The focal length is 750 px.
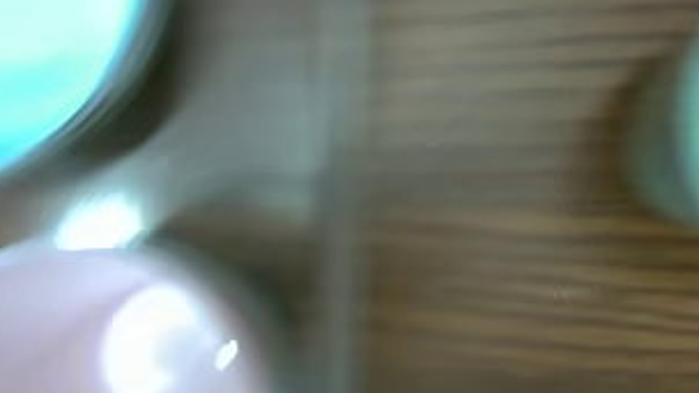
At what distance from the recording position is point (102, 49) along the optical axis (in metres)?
0.231

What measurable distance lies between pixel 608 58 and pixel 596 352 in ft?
0.326

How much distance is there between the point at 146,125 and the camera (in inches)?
9.95

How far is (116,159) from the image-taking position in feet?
0.830

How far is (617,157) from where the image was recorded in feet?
0.814

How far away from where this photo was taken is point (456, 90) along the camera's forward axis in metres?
0.250

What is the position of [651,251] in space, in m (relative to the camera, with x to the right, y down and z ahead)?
(0.103, 0.019, 0.248)

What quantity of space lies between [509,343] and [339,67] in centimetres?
10.9

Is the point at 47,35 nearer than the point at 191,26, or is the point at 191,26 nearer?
the point at 47,35

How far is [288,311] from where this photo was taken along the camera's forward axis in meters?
0.251

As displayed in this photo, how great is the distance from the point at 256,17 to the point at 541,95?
0.097 metres

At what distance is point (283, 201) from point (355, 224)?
0.025m

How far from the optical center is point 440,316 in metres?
0.250

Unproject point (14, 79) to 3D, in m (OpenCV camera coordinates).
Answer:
(-0.098, -0.034, 0.231)

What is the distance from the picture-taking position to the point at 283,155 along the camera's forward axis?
25.1 centimetres

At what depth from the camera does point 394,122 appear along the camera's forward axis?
251 mm

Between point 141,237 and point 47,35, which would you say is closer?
point 47,35

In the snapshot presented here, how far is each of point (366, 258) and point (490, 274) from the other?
1.67 inches

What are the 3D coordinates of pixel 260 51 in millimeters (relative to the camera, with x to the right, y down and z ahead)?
(-28, -47, 252)

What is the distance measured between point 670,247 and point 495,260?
0.198 ft
